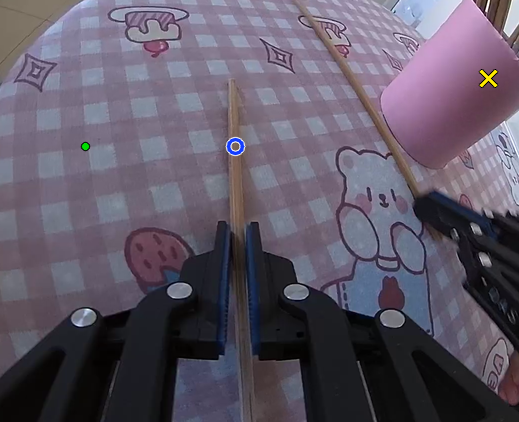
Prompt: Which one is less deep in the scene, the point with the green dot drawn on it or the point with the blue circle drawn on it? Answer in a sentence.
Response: Comparing how far the point with the green dot drawn on it and the point with the blue circle drawn on it are from the camera, the nearer is the point with the green dot drawn on it.

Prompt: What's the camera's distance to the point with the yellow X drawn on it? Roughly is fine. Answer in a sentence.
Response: The point with the yellow X drawn on it sits 13 cm from the camera.

